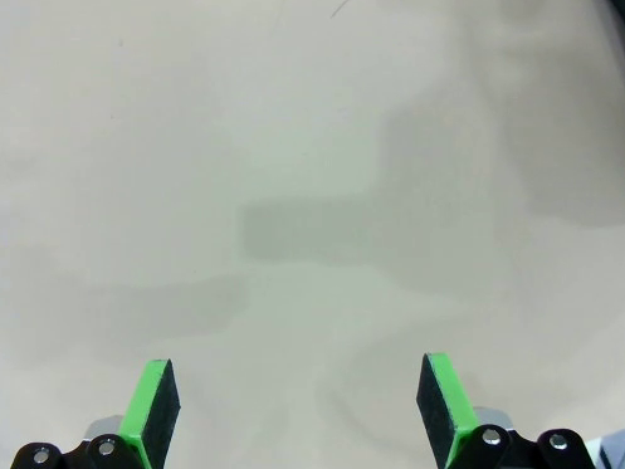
Tell me the distance from the viewpoint to the spot at x=621, y=177. Answer in a sentence. I'd say 206 millimeters.
Check if the spot at x=530, y=457 is closer to camera than the spot at x=263, y=96. Yes
How far does the spot at x=120, y=25 lie from the point of view of this shot? Tell me briefly. Close to 200 millimeters.
depth from camera for the spot at x=357, y=29
Tell me briefly. Around 194 millimeters.
In this picture, how far from the camera is the spot at x=459, y=136? Answer in a sentence. I'd estimate 209 millimeters.
